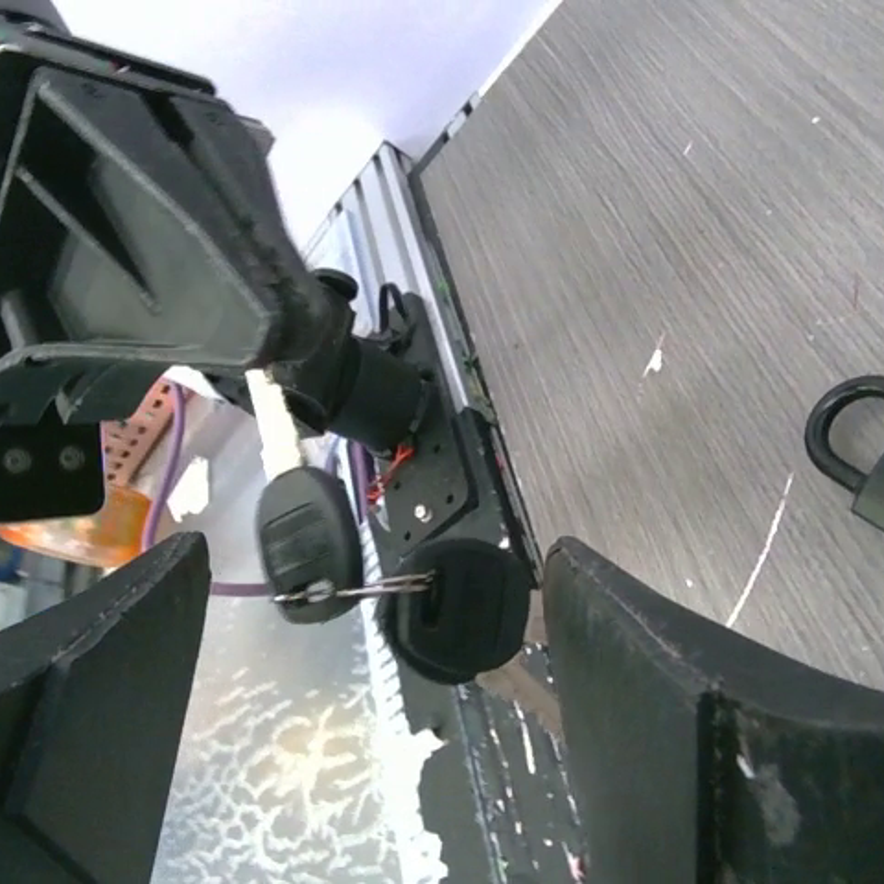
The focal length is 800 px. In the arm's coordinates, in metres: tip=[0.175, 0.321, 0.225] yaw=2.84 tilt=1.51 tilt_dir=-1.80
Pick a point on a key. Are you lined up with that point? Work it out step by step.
Key: pixel (306, 529)
Where the gripper would land, going straight down: (370, 548)
Offset right in the picture ≈ -0.002 m
Offset up in the picture ≈ 0.000 m
Picture right, in the arm's axes = (cos(yaw), sin(yaw)) = (cos(2.84), sin(2.84)) = (-0.955, 0.297)
Picture up, in the arm's axes = (-sin(yaw), cos(yaw)) = (-0.297, -0.955)
Move = offset right × picture right + offset up × picture up = -0.002 × (-0.955, 0.297) + 0.000 × (-0.297, -0.955) = (0.002, -0.001) m
New position = tip + move = (0.175, 0.321) + (0.002, -0.001) = (0.177, 0.320) m
Length of the move = √(0.002² + (-0.001)²) = 0.002 m
Lined up (within 0.02 m)? 0.002 < 0.02, so yes
